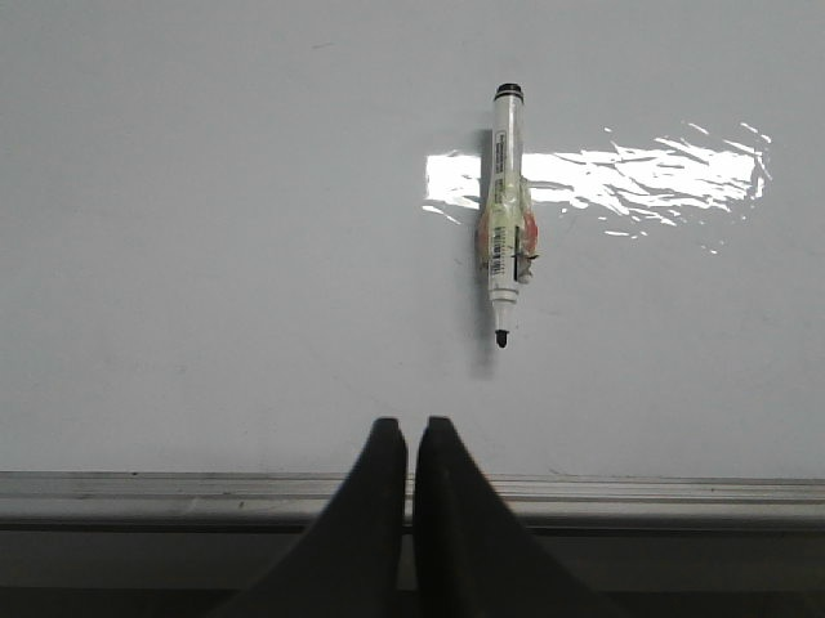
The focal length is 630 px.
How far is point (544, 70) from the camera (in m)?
0.363
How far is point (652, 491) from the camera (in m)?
0.297
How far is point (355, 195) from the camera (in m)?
0.332
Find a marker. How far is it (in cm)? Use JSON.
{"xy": [508, 224], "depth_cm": 30.1}
